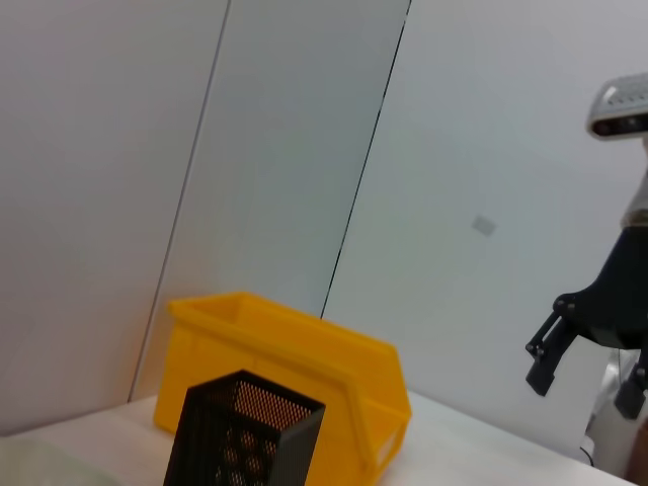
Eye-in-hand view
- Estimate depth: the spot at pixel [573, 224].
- approximately 82.3 cm
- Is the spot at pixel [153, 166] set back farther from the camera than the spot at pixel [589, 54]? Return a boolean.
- false
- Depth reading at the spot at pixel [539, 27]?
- approximately 83.9 cm
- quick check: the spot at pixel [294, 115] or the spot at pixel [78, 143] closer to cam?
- the spot at pixel [78, 143]
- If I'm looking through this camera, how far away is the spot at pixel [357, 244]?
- approximately 94.5 cm
